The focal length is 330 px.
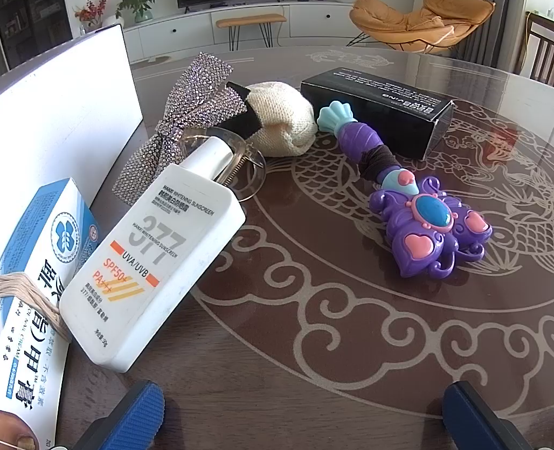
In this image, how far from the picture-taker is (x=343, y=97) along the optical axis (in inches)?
8.44

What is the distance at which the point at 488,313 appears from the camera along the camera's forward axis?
0.396 ft

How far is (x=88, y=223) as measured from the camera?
153 mm

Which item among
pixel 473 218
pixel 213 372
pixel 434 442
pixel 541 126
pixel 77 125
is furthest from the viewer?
pixel 541 126

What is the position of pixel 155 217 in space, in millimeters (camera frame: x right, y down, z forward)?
(-49, -4, 129)

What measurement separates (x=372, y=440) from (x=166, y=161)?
142 millimetres

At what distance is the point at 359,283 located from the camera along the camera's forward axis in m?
0.137

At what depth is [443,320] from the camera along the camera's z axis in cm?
12.1

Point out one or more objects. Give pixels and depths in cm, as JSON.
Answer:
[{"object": "white sunscreen bottle", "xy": [153, 271], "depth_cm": 11.4}, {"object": "blue-white ointment box", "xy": [23, 325], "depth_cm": 9.5}, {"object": "cream knitted pouch", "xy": [282, 123], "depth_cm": 18.4}, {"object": "rhinestone bow clip", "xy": [183, 122], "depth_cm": 14.8}, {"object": "purple toy wand", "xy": [411, 206], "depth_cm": 14.1}, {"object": "white tray wall", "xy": [40, 120], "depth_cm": 14.0}]

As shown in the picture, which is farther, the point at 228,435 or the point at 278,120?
the point at 278,120

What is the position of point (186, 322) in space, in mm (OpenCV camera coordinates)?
(-38, 39, 128)

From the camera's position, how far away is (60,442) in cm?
9.0

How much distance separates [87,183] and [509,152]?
319mm

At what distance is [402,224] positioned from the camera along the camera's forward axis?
0.137 m

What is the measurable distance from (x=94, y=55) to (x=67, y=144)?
7.7 centimetres

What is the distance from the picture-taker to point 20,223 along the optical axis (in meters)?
0.121

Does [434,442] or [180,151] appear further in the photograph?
[180,151]

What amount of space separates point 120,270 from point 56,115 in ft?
0.376
